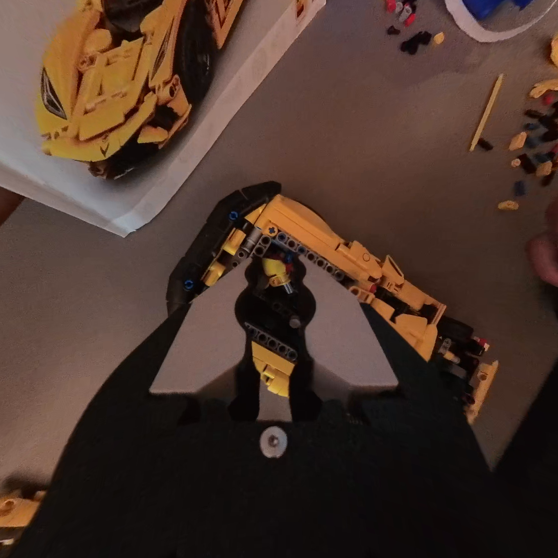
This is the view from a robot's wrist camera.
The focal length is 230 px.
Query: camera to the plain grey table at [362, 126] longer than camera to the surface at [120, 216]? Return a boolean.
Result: true
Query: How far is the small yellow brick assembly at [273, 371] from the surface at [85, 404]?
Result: About 153 mm.
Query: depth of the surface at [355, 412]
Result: Roughly 64 mm.
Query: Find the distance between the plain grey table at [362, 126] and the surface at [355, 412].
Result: That's roughly 241 mm.
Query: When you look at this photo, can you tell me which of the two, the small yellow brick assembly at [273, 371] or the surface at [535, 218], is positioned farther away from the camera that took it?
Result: The surface at [535, 218], I'd say.
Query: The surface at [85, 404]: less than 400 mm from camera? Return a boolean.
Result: true
